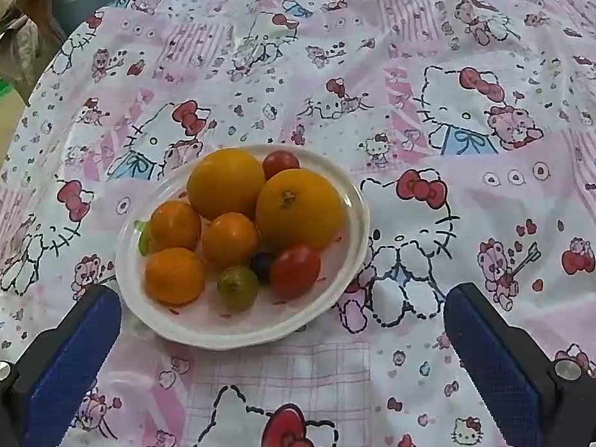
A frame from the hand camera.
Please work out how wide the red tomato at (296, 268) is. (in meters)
I'd estimate 0.030 m.
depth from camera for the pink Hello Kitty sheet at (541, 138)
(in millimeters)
It's 288 mm away.
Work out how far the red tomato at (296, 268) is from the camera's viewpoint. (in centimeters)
Looks like 25.8 cm.
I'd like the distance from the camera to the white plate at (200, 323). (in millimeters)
I'd estimate 257 mm.
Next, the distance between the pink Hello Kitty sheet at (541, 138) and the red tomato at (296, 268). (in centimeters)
That's roughly 23.7 cm.
